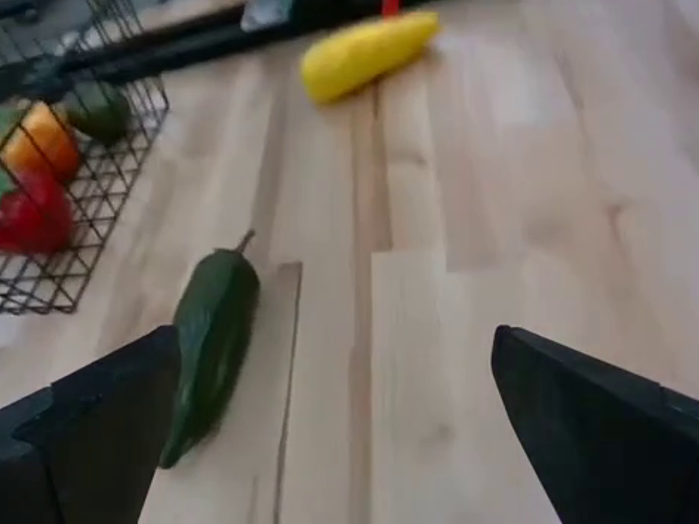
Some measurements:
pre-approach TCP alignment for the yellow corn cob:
right by 1.9 inches, up by 3.4 inches
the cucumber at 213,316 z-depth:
10.5 inches
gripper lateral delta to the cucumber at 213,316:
left by 2.2 inches
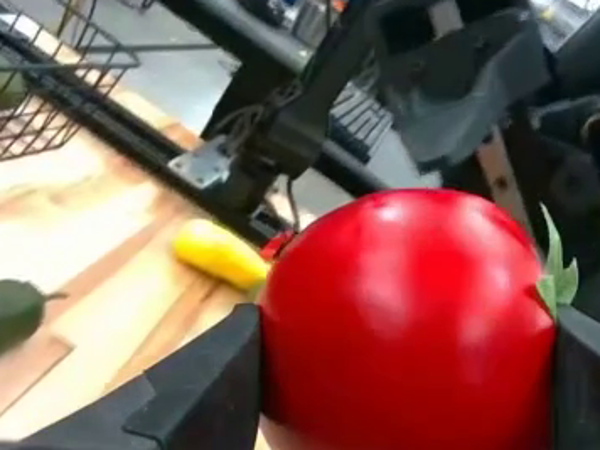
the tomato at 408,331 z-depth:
3.4 inches
